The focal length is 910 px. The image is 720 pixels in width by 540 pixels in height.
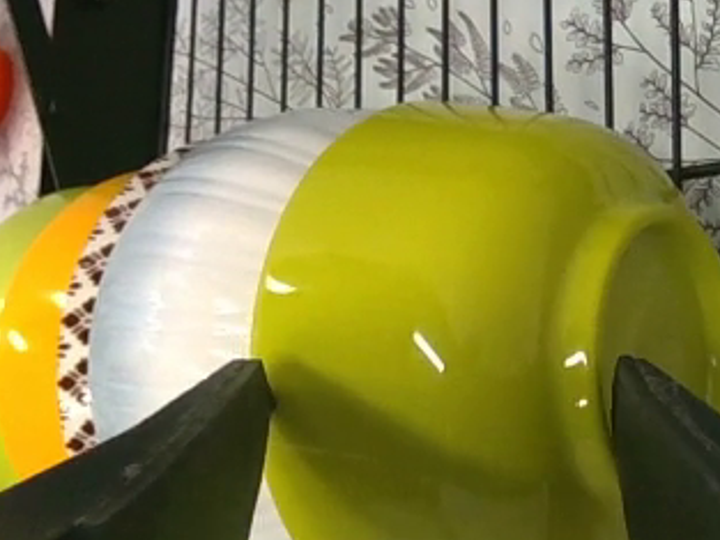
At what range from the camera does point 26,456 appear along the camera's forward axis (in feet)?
0.74

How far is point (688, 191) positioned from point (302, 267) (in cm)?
12.5

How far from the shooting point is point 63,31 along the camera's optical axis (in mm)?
322

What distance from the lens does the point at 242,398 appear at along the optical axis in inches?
5.34

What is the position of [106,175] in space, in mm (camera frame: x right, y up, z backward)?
(-89, 33, -329)

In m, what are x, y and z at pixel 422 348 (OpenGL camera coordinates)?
(0.009, -0.012, -0.135)

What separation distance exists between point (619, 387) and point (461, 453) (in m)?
0.03

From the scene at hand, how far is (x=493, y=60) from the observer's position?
274 millimetres

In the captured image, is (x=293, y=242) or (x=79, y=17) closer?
(x=293, y=242)

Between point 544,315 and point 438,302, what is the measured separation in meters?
0.02

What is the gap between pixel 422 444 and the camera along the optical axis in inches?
5.38

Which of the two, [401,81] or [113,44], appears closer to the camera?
[401,81]

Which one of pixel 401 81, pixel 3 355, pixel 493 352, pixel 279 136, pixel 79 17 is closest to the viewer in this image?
pixel 493 352

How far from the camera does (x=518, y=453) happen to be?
0.437 feet

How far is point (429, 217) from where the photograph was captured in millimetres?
141

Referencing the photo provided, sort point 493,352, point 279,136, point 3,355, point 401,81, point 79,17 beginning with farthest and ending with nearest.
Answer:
point 79,17
point 401,81
point 3,355
point 279,136
point 493,352

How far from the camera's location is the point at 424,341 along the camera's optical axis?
135 millimetres

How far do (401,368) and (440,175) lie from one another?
32 mm

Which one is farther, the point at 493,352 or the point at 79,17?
the point at 79,17

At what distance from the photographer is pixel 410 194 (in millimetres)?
145

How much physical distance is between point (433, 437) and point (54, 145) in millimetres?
221

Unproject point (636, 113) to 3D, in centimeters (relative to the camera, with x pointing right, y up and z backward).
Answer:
(7.5, 4.3, -24.0)

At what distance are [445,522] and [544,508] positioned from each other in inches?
0.61
